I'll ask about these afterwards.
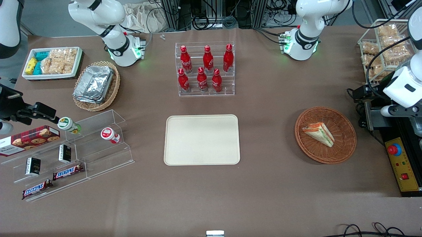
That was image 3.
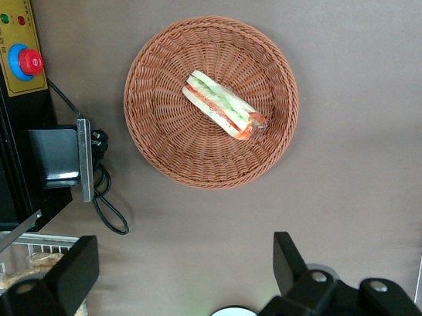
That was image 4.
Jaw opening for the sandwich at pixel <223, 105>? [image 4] 2.1 inches
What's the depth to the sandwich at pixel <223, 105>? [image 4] 17.8 inches
